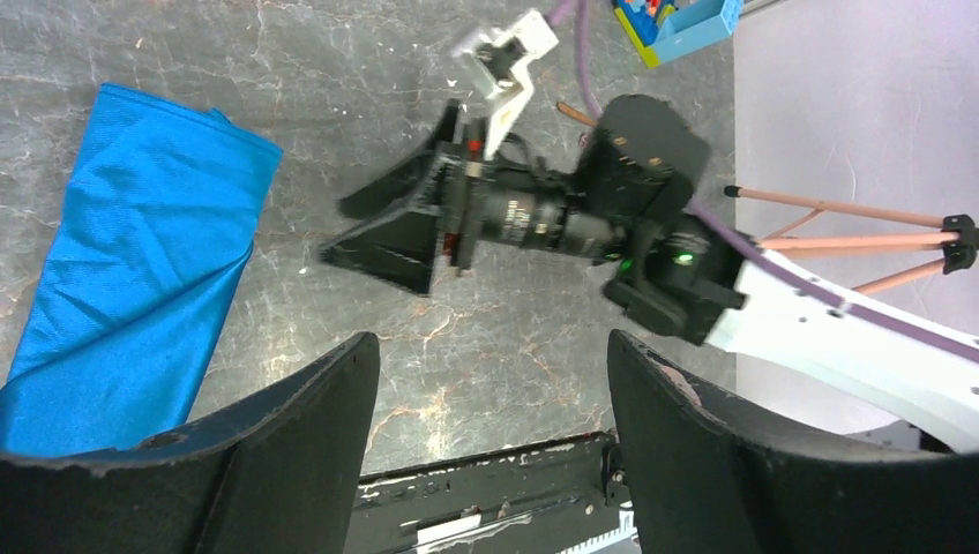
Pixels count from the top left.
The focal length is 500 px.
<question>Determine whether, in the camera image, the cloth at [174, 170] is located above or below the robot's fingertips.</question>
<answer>above</answer>
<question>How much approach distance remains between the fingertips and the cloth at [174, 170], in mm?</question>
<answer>168 mm</answer>
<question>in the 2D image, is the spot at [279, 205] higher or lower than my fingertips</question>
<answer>higher</answer>
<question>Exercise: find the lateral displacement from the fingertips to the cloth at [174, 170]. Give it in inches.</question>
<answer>7.7 in left</answer>
